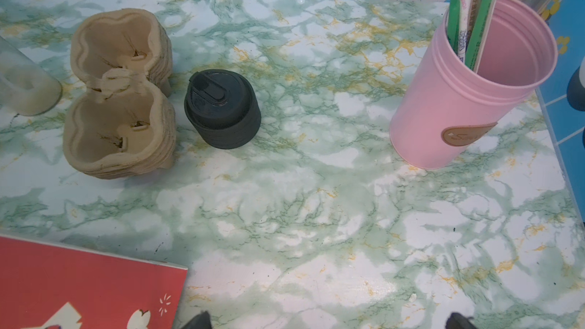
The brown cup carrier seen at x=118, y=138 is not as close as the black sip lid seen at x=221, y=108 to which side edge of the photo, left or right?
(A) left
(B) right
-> B
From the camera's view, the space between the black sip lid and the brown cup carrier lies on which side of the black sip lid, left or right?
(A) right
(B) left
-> B
